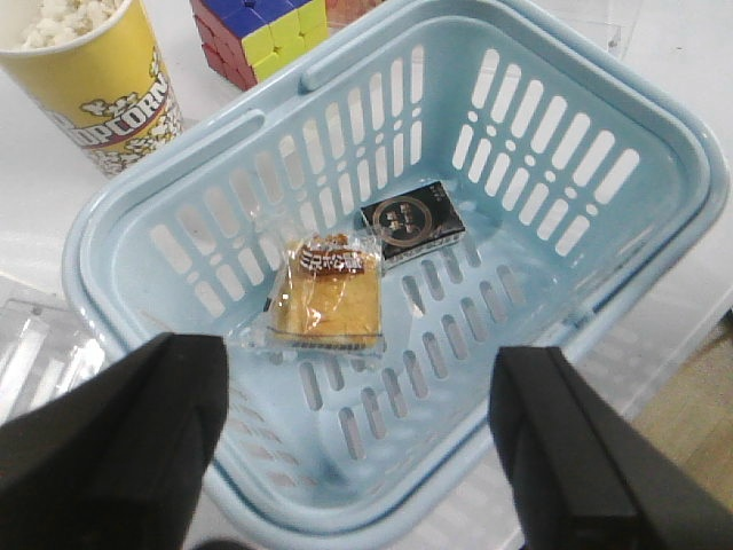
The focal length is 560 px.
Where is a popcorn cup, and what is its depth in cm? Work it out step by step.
Position in the image: (100, 85)
Edges: (31, 97), (158, 51)
Span in pixels = √((158 − 31)² + (97 − 51)²) = 135 px
True span ≈ 9.4 cm
Distance = focal length × true span ÷ span in pixels = 560 × 9.4 ÷ 135 = 39.0 cm
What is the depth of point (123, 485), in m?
0.07
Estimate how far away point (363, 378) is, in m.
0.43
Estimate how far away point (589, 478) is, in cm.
7.6
